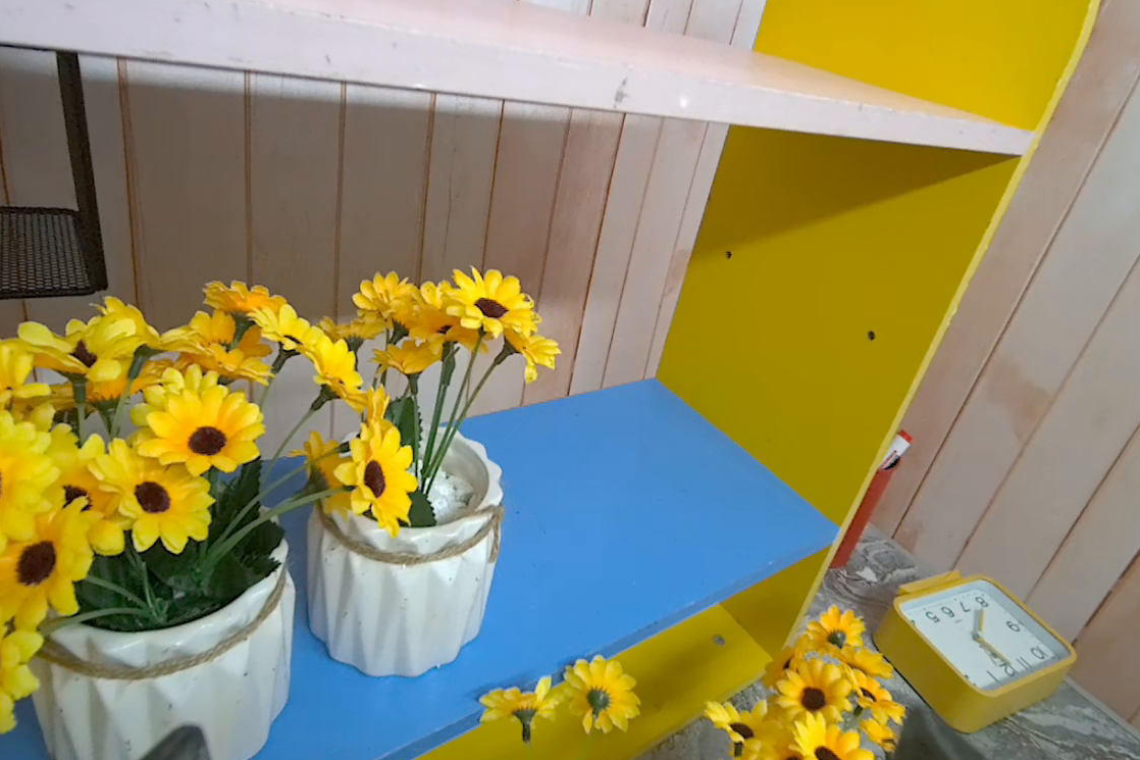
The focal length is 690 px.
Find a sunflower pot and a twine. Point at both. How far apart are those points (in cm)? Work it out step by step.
Sunflower pot: pixel (397, 594), depth ≈ 29.4 cm
Twine: pixel (451, 552), depth ≈ 29.6 cm
Offset in the image plane ≈ 2.8 cm
Depth offset = 29.6 - 29.4 = 0.2 cm
Total distance = √(offset in the image plane² + depth offset²) = √(2.8² + 0.2²) = 2.8 cm
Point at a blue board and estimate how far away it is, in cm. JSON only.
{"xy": [655, 522], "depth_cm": 44.5}
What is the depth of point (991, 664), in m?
0.565
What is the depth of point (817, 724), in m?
0.309
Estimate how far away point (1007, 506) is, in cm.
71.5
